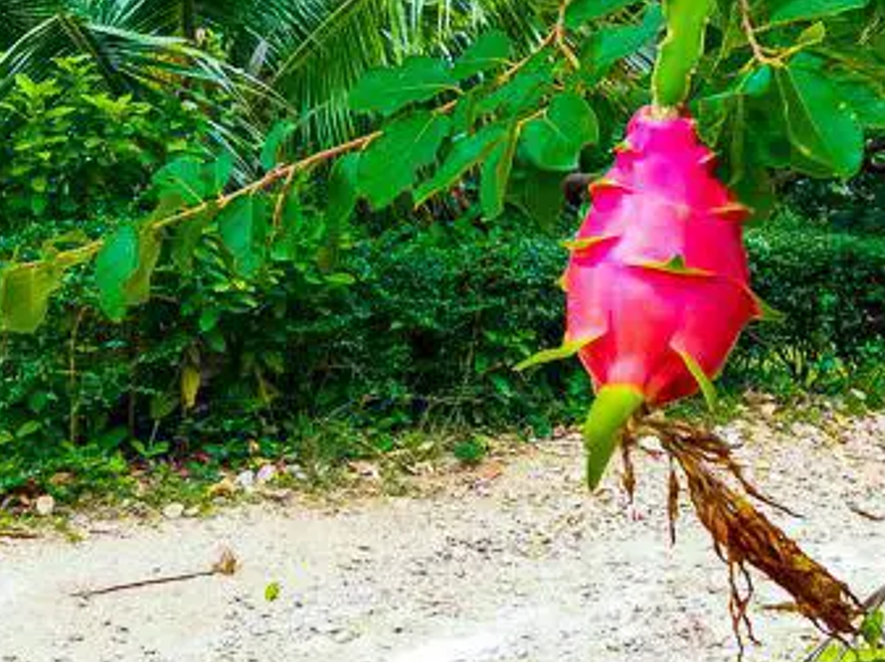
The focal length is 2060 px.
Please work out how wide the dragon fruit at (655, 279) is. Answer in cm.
8.0

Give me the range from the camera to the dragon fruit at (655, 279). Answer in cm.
86.9

